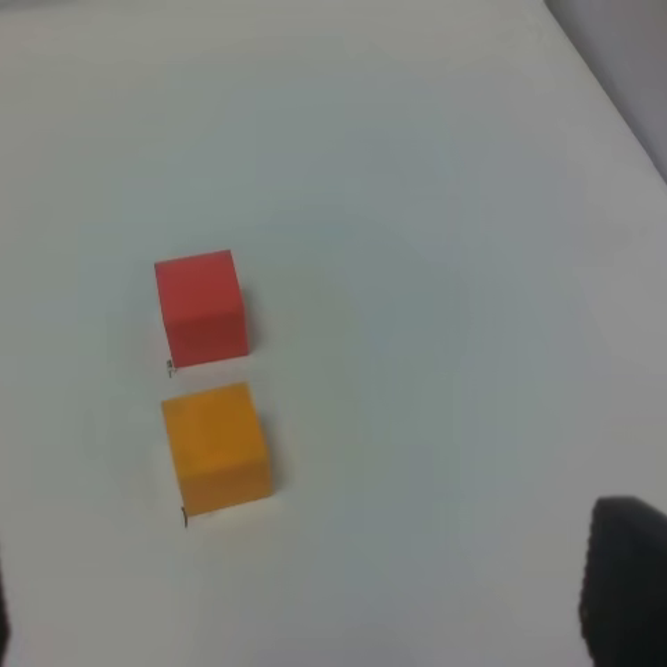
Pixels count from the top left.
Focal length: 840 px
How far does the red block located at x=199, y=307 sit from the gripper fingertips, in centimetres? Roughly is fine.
30 cm
